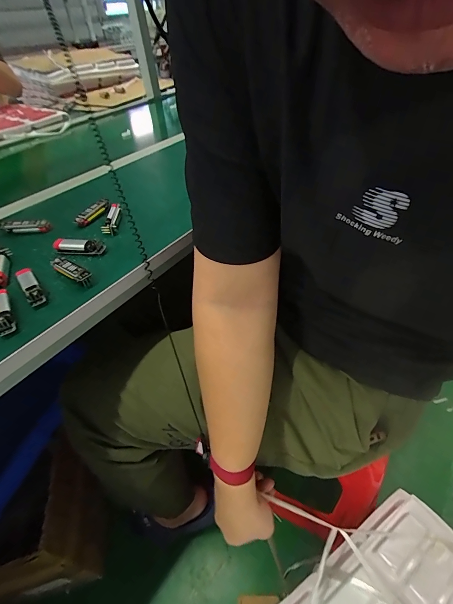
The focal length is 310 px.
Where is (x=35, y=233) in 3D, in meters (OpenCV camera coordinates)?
(-0.284, -0.102, 0.463)

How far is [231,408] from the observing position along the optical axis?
12.98 inches

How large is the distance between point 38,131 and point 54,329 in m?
0.965

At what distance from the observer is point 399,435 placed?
406 mm

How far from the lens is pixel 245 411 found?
34.0 centimetres

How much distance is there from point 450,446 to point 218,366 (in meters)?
1.000

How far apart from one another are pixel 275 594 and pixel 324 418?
0.616m

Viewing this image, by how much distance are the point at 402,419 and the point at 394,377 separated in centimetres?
8.6

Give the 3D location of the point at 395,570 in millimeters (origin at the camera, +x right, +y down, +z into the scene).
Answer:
(239, 379, 439)

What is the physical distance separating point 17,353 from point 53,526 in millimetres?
474

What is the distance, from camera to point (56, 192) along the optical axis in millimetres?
573

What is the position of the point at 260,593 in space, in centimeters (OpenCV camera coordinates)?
(8.0, 68.0, 72.4)

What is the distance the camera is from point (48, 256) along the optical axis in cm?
41.7

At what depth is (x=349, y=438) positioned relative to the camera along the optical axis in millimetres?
387

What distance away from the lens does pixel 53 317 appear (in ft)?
1.063

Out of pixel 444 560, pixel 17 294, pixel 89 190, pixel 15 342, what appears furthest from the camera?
pixel 89 190

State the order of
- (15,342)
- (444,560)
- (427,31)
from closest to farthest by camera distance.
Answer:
1. (427,31)
2. (15,342)
3. (444,560)

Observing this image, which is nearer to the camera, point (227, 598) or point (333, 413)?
point (333, 413)

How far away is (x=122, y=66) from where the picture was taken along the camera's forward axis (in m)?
1.430

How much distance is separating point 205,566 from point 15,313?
79.1 centimetres

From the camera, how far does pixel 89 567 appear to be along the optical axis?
69.9 cm

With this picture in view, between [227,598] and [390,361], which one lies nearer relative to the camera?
[390,361]

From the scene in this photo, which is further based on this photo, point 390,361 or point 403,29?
point 390,361
